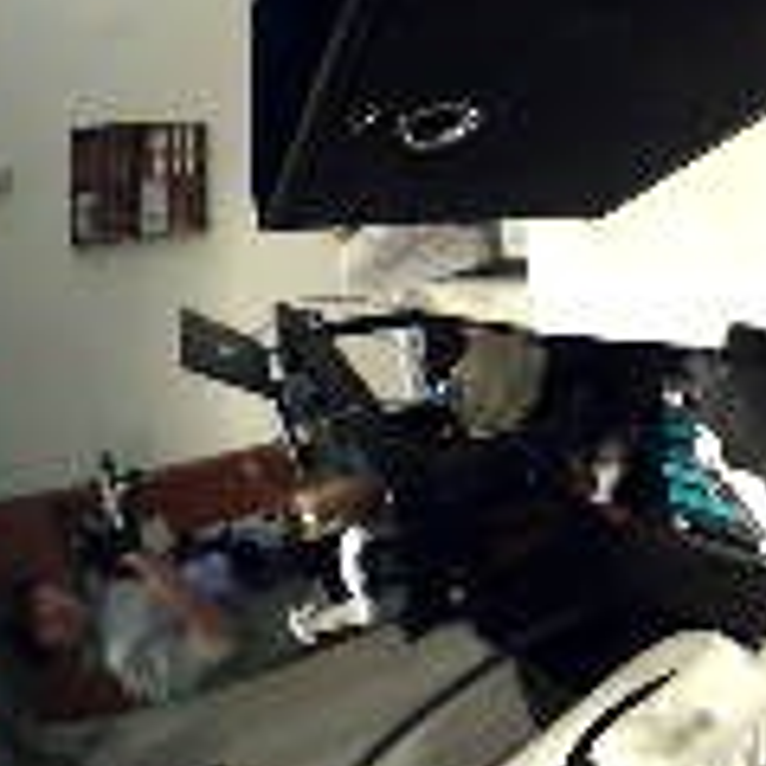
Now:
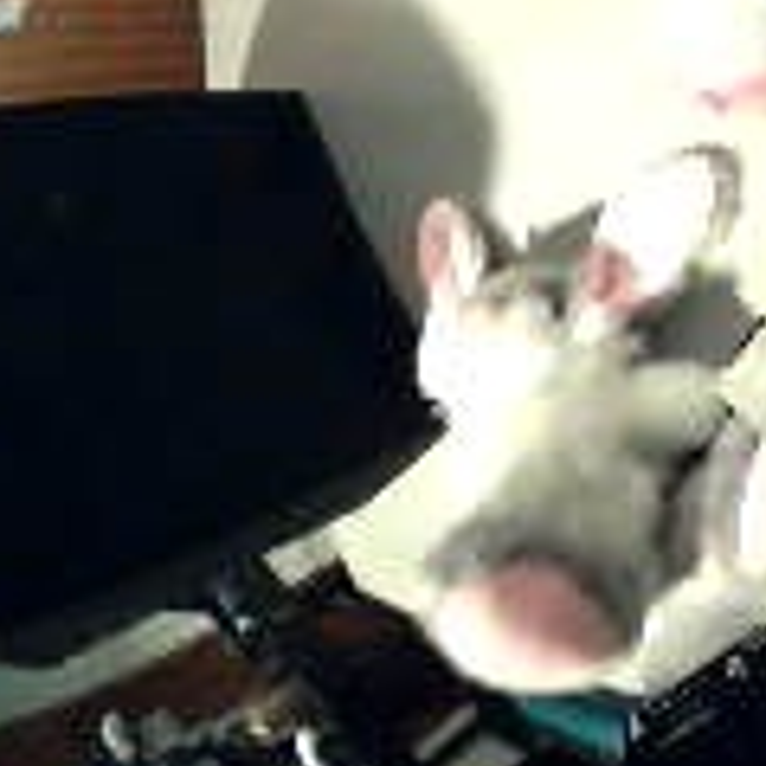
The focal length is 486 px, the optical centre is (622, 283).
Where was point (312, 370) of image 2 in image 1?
out of view
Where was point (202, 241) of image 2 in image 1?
out of view
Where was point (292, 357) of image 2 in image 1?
out of view
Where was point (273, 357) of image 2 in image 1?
out of view
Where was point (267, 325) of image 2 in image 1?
out of view
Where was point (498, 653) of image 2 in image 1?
out of view
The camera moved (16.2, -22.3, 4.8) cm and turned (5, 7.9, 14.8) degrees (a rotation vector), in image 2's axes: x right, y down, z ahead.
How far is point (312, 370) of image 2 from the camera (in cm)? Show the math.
Same point in image 1: out of view, so can't triangulate
Estimated depth: about 21.6 cm
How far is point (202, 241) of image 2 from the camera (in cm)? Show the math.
Same point in image 1: out of view, so can't triangulate
Estimated depth: about 20.4 cm
